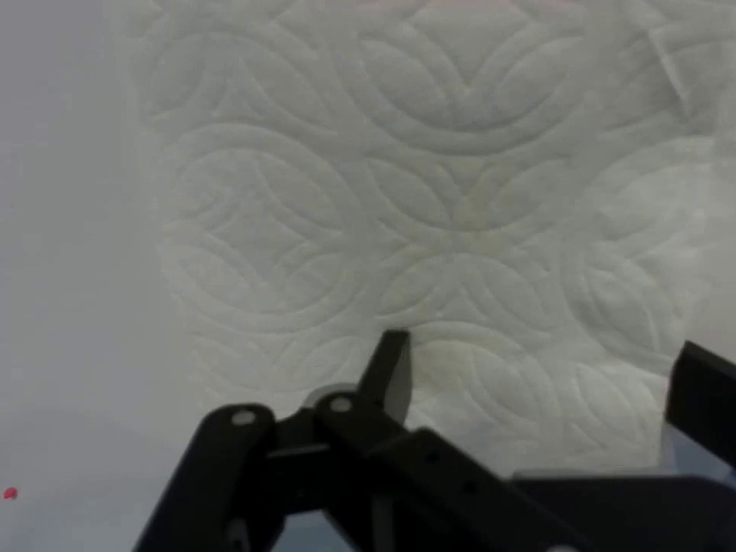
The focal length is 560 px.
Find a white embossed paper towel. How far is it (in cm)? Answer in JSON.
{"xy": [466, 207], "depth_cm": 14.1}
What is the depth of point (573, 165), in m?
0.135
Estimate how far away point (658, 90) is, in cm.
12.8
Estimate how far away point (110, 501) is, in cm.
20.0
